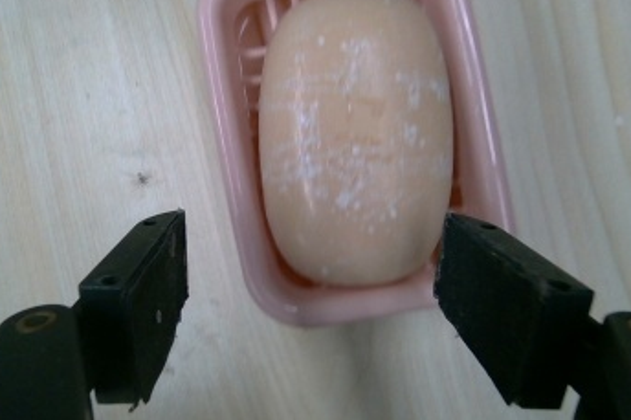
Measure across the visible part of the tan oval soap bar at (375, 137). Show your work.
Real size: about 5.7 cm
Opposite edges: (259, 137), (452, 137)
Size in pixels = 452 - 259 = 193 px
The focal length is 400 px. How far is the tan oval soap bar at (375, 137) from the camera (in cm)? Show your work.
Depth = focal length * real size / size in pixels = 400 * 5.7 / 193 = 11.8 cm
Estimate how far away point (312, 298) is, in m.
0.126
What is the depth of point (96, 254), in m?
0.165
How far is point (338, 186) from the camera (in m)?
0.115
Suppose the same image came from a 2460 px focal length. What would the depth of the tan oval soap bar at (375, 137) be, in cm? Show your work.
Depth = focal length * real size / size in pixels = 2460 * 5.7 / 193 = 72.7 cm
